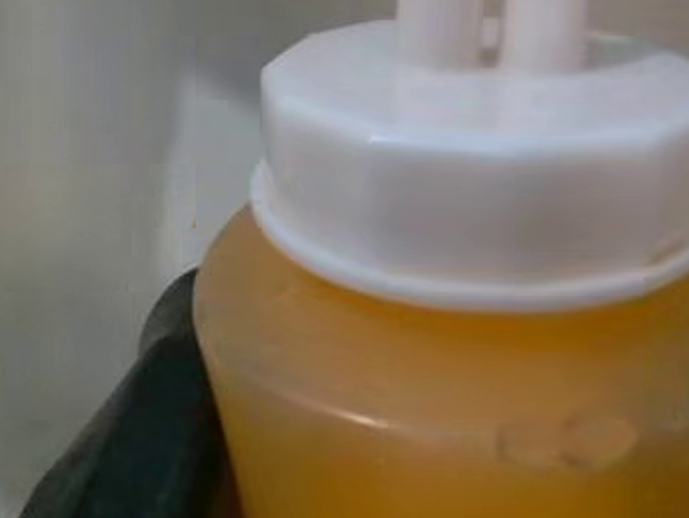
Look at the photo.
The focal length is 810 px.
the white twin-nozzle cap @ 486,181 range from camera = 5.2 centimeters
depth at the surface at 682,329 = 5.9 centimeters
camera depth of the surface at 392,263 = 5.6 centimeters
